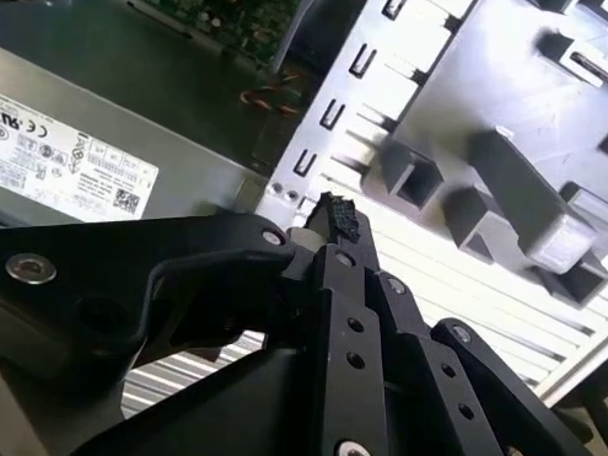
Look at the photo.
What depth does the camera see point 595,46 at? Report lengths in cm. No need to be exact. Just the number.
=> 32
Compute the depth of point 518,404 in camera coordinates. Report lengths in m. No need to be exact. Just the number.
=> 0.09
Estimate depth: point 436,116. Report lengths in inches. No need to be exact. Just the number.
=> 14
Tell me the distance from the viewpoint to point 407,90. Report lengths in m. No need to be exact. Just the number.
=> 0.35
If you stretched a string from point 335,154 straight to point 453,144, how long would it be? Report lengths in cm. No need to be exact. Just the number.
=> 9
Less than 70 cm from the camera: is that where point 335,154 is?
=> yes
